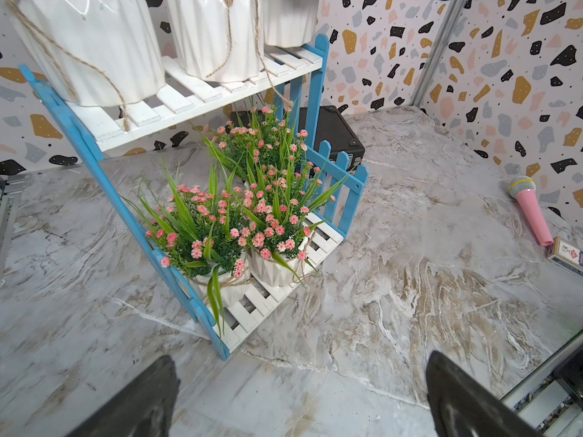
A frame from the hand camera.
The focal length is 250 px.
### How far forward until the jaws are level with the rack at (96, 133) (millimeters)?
132 millimeters

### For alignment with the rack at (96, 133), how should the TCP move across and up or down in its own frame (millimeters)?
left by 154 millimeters; up by 62 millimeters

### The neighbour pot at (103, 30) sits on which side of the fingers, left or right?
left

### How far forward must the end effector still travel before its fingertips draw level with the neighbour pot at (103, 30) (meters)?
0.151 meters

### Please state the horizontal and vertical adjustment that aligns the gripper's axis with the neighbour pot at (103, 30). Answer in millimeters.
left by 139 millimeters; up by 125 millimeters

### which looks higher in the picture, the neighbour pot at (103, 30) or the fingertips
the neighbour pot at (103, 30)

